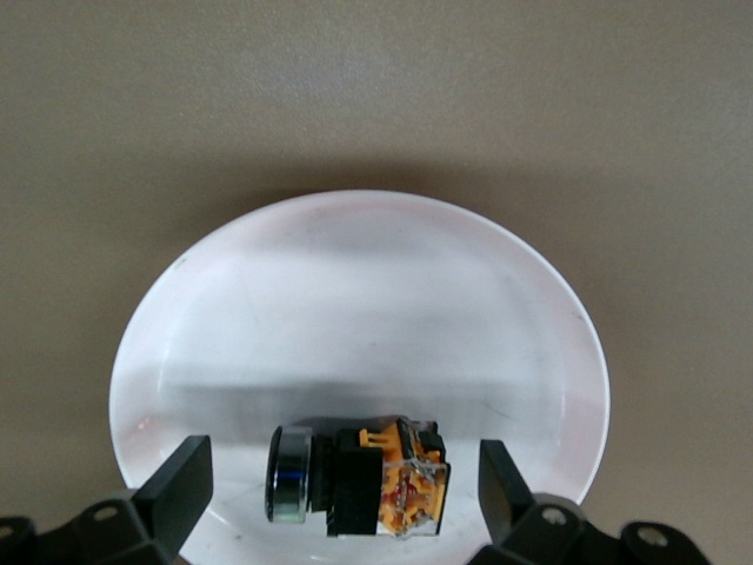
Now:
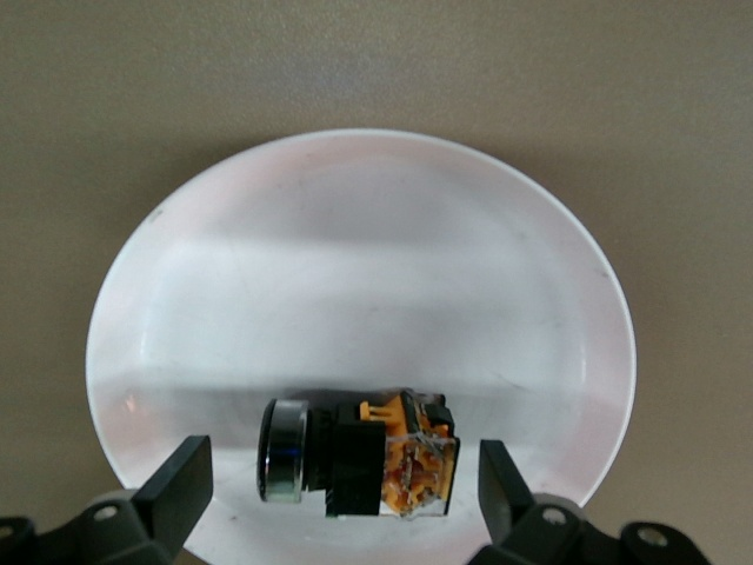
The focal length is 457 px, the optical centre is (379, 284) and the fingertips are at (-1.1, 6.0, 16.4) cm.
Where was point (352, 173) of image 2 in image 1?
[354, 223]
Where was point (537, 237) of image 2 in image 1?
[520, 281]
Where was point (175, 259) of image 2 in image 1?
[194, 297]
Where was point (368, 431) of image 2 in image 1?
[367, 456]
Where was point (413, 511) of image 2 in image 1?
[407, 531]
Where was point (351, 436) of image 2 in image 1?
[351, 461]
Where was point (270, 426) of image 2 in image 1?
[277, 452]
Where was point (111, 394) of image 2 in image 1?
[130, 414]
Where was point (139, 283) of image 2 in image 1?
[161, 318]
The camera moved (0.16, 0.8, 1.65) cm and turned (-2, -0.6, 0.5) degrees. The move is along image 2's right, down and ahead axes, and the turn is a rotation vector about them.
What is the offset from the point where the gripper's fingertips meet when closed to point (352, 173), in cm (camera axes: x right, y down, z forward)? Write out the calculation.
In image 1: (354, 223)
Lens distortion: small
Corrected for the turn = (354, 223) rotated by (2, 0.6, -0.5) degrees = (358, 207)
Parallax in y = 207 - 173 = 34 px
Pixels from centre = 207 - 284 = -77 px
Depth = (focal length * move down - pixels from centre * move ahead) / parallax = (457 * 0.8 - (-77) * 1.65) / 34 = (365.6 - (-127.05)) / 34 = 492.65 / 34 = 14.5 cm
Right of the camera = (x - centre x) * depth / focal length = (352 - 379) * 14.5 / 457 = -0.9 cm
Down from the camera = (y - centre y) * depth / focal length = (173 - 284) * 14.5 / 457 = -3.5 cm
From the fingertips = (right, down, depth) - fingertips = (-0.9, -3.5, 14.5) - (-1.1, 6.0, 16.4) = (0.2, -9.5, -1.9) cm
Between the fingers? no
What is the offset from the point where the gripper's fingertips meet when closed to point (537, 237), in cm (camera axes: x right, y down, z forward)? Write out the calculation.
In image 1: (520, 281)
Lens distortion: small
Corrected for the turn = (520, 281) rotated by (2, 0.6, -0.5) degrees = (525, 264)
Parallax in y = 264 - 237 = 27 px
Pixels from centre = 264 - 284 = -20 px
Depth = (focal length * move down - pixels from centre * move ahead) / parallax = (457 * 0.8 - (-20) * 1.65) / 27 = (365.6 - (-33)) / 27 = 398.6 / 27 = 14.8 cm
Right of the camera = (x - centre x) * depth / focal length = (537 - 379) * 14.8 / 457 = 5.1 cm
Down from the camera = (y - centre y) * depth / focal length = (237 - 284) * 14.8 / 457 = -1.5 cm
From the fingertips = (right, down, depth) - fingertips = (5.1, -1.5, 14.8) - (-1.1, 6.0, 16.4) = (6.2, -7.5, -1.6) cm
Between the fingers? no
